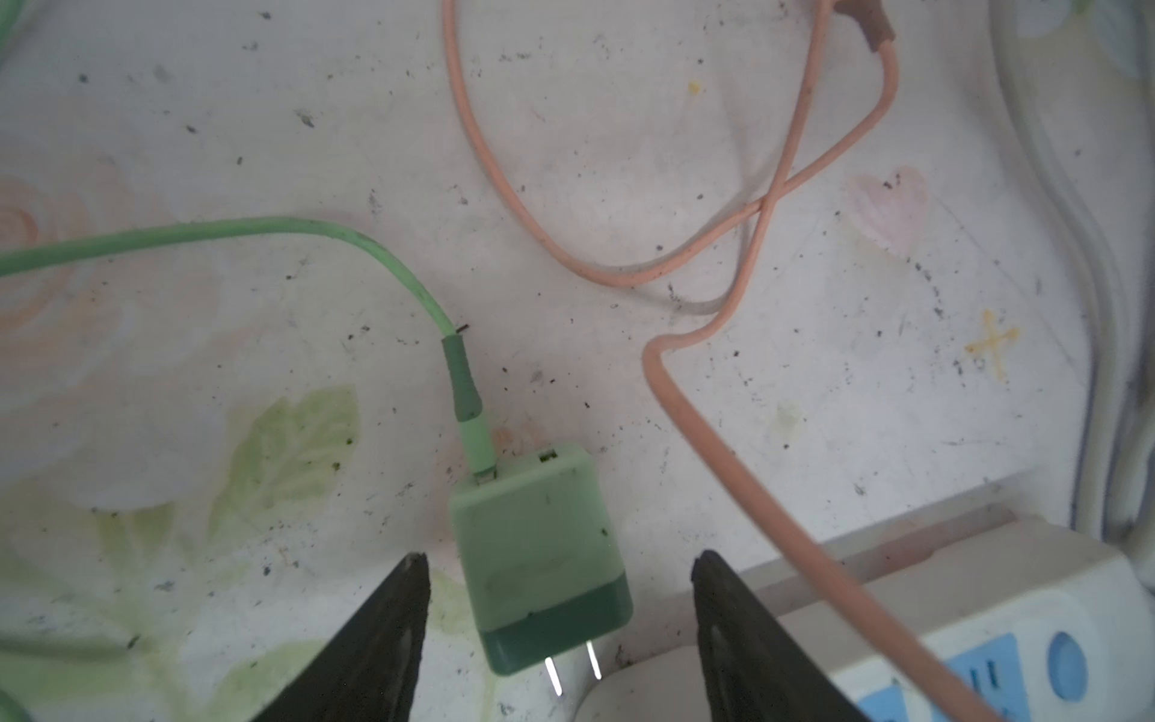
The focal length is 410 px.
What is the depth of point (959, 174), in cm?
15.9
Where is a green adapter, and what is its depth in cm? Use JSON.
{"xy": [543, 567], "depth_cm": 10.5}
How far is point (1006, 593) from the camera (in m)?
0.13
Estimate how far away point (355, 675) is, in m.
0.07
